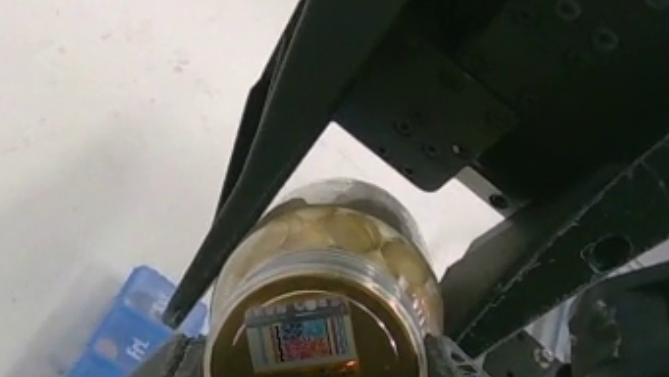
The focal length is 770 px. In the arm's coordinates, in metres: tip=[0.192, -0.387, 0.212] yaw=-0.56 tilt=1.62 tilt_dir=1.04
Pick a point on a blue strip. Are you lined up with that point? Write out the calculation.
Blue strip: pixel (110, 350)
Going straight down, the gripper lands at: (317, 352)
Gap right in the image ≈ 0.001 m
Gap up in the image ≈ 0.101 m
Image right, in the arm's axes = (cos(yaw), sin(yaw)) = (cos(-0.56), sin(-0.56)) = (0.847, -0.531)
Image up, in the arm's axes = (-sin(yaw), cos(yaw)) = (0.531, 0.847)
Move = gap right × image right + gap up × image up = 0.001 × (0.847, -0.531) + 0.101 × (0.531, 0.847) = (0.054, 0.085) m
New position = tip + move = (0.192, -0.387) + (0.054, 0.085) = (0.246, -0.302) m
Distance to move = √(0.054² + 0.085²) = 0.101 m
Lined up (within 0.02 m)? 0.101 ≥ 0.02, so no
